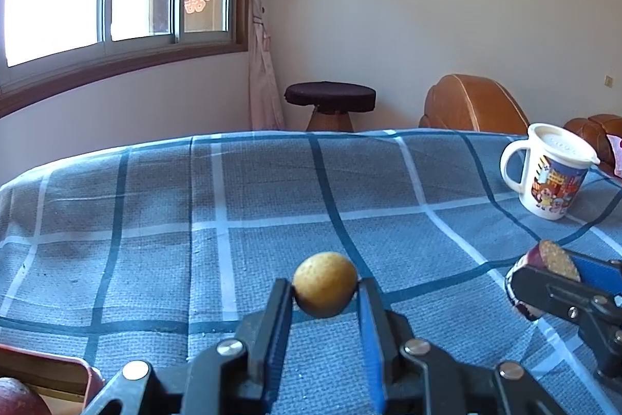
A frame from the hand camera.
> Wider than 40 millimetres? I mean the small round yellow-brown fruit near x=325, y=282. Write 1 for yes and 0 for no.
0
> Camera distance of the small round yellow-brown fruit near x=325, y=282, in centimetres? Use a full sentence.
The small round yellow-brown fruit near x=325, y=282 appears at a camera distance of 11 centimetres.
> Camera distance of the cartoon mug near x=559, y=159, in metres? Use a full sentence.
Measured from the camera, the cartoon mug near x=559, y=159 is 0.28 metres away.
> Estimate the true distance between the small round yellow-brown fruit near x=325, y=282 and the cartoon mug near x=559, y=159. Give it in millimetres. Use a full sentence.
As the crow flies, the small round yellow-brown fruit near x=325, y=282 to the cartoon mug near x=559, y=159 is 321 millimetres.
